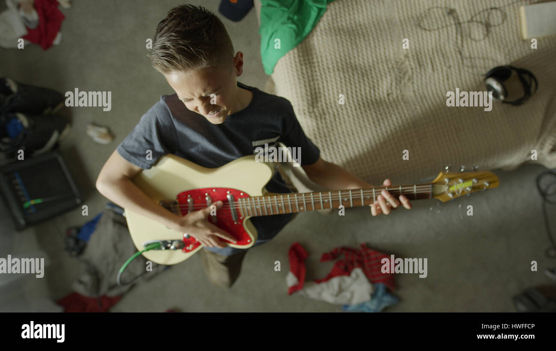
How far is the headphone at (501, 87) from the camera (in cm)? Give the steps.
Edge pixels: (484, 84), (538, 84)
Real size across the view ≈ 20.2 cm
Size in the image = 538 − 484 = 54 px
Focal length ≈ 320 px
Distance = focal length × real size / size in the image = 320 × 20.2 / 54 = 119.7 cm
